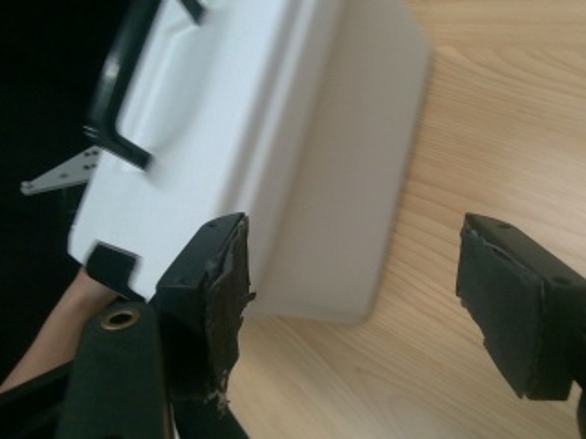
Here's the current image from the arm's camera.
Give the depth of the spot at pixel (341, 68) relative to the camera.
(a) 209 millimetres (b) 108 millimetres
(a) 209 millimetres

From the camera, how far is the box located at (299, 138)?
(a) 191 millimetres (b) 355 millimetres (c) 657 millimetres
(a) 191 millimetres

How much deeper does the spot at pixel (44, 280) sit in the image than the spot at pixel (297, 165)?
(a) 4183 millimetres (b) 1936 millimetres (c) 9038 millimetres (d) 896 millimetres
(d) 896 millimetres

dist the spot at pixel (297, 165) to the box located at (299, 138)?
13 millimetres

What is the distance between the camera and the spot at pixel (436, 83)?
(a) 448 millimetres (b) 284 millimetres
(b) 284 millimetres

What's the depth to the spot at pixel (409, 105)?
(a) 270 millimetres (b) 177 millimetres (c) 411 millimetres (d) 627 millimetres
(a) 270 millimetres

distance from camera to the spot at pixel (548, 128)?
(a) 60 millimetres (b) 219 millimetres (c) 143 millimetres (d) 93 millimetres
(b) 219 millimetres

